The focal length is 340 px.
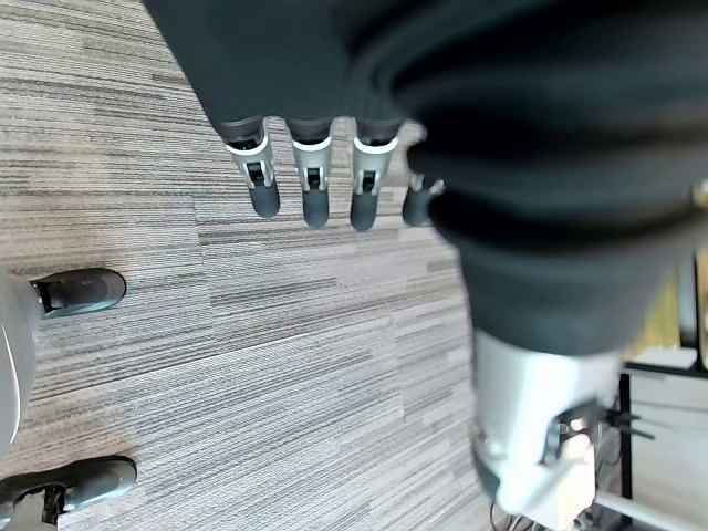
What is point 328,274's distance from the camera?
70.9 centimetres

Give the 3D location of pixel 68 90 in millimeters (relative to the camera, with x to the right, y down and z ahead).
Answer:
(-400, -264, 464)

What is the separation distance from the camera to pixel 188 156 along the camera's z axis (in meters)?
0.552

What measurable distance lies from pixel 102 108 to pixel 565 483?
2.147 ft

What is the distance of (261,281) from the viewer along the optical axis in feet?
2.065

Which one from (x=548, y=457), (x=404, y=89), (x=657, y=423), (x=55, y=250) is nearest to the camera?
(x=404, y=89)

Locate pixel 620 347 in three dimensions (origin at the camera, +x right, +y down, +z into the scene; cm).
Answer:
(6.2, 1.5, 8.3)

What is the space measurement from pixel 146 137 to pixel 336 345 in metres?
0.488

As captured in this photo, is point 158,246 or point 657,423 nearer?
point 158,246

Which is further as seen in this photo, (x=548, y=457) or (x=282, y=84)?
(x=548, y=457)

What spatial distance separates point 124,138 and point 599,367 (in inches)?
24.74

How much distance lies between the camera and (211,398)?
586mm

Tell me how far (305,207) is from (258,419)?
1.864ft

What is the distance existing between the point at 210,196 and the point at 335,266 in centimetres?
26.7

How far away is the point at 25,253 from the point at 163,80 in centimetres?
31.3

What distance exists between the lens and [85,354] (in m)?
0.490

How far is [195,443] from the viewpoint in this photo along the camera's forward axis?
57.3cm

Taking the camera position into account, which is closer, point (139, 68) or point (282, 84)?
point (282, 84)

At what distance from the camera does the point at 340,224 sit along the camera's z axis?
72.4 cm

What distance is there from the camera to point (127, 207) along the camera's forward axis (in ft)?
1.680

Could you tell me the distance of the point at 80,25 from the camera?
463mm

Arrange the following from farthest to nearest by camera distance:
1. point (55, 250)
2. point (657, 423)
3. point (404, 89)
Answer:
point (657, 423)
point (55, 250)
point (404, 89)

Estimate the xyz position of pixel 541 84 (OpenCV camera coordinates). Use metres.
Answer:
(0.021, -0.024, 0.041)
